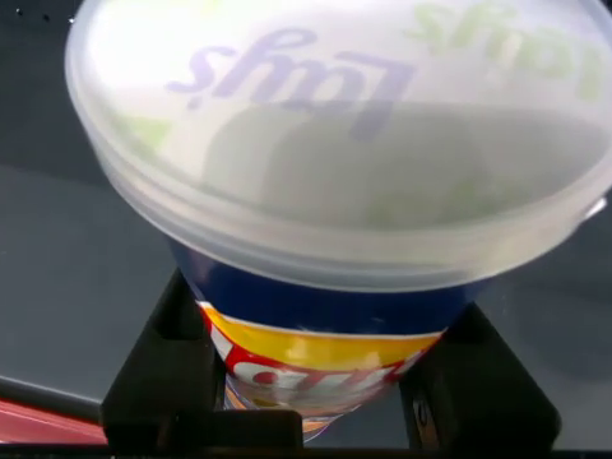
Input: Quick one: depth of point (78,361) (cm)?
Output: ~22.6 cm
Input: Under 10 cm from the camera, point (0,386)? Reply YES or NO.
Output: NO
Input: distance camera point (89,305)
I need it in cm.
Output: ~24.5 cm
Input: How far into the scene is point (89,208), counting from the camera (cm)?
Output: ~28.1 cm
Input: Point (24,115): more than 78 cm from the lens or not? Reply YES or NO.
Output: NO
Input: What depth would a depth sensor at the camera report for point (60,130) (cm)?
Output: ~31.4 cm
Input: distance from point (60,130) to point (0,386) (cm)?
Output: ~19.4 cm
